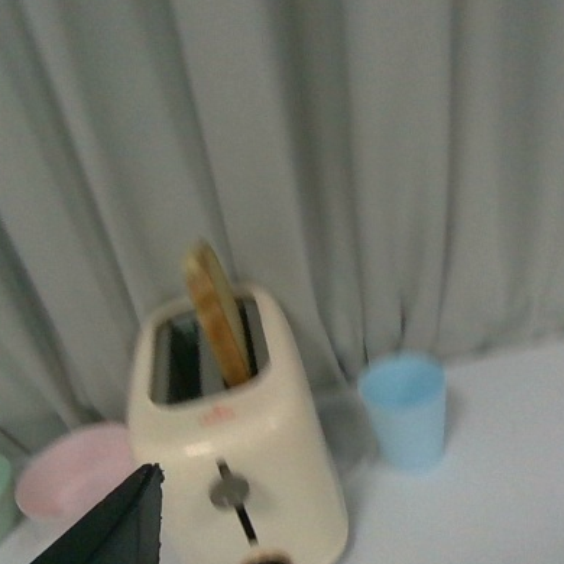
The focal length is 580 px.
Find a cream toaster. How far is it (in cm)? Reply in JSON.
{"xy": [253, 503], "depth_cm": 37.7}
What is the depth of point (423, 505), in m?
0.486
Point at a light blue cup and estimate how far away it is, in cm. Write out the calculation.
Position in the image: (401, 388)
Edges: (402, 353), (402, 467)
Span in the image = 467 − 353 = 114 px
Physical span ≈ 10.2 cm
Distance = focal length × physical span / span in the image = 580 × 10.2 / 114 = 51.9 cm
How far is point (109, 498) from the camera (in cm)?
9.1
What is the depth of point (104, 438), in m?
0.574
